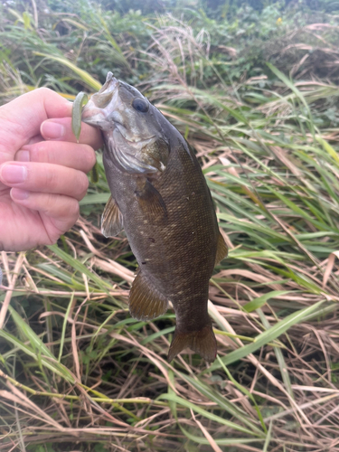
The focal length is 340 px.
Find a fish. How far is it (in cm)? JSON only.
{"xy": [160, 213], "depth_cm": 26.6}
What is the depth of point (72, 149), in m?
0.272
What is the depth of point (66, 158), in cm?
27.3
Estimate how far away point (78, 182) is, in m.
0.283
